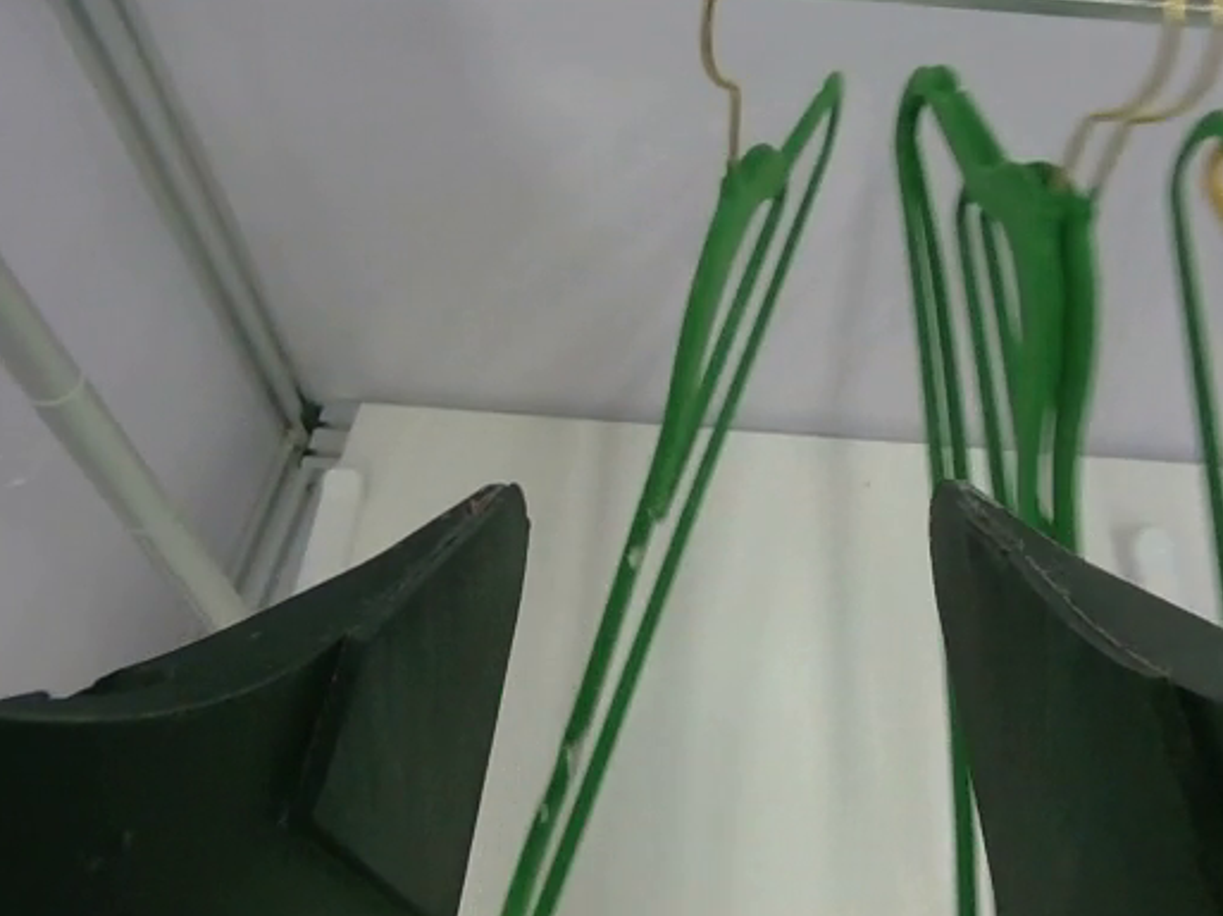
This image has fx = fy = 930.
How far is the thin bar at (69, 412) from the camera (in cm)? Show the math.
True size ≈ 2.2 cm
Edges: (48, 429), (96, 394)
Size in the image = √((96 − 48)² + (429 − 394)²) = 59 px
Distance = focal length × true size ÷ size in the image = 930 × 2.2 ÷ 59 = 34.7 cm
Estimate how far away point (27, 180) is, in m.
0.50
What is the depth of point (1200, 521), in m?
0.77
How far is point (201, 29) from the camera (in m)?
0.55
